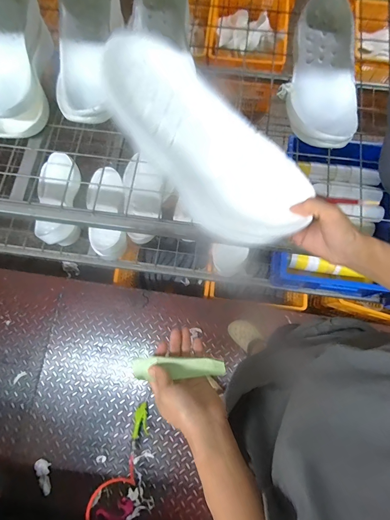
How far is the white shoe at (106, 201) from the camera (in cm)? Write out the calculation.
Opposite edges: (103, 167), (109, 260)
Real size across the line of sight ≈ 30.6 cm
Size in the image = √((109 − 103)² + (260 − 167)²) = 93 px
Focal length ≈ 300 px
Distance = focal length × real size ÷ size in the image = 300 × 30.6 ÷ 93 = 98.7 cm
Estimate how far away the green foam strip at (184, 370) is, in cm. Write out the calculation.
Opposite edges: (131, 368), (225, 367)
Real size across the line of sight ≈ 13.0 cm
Size in the image = √((225 − 131)² + (368 − 367)²) = 94 px
Distance = focal length × real size ÷ size in the image = 300 × 13.0 ÷ 94 = 41.5 cm
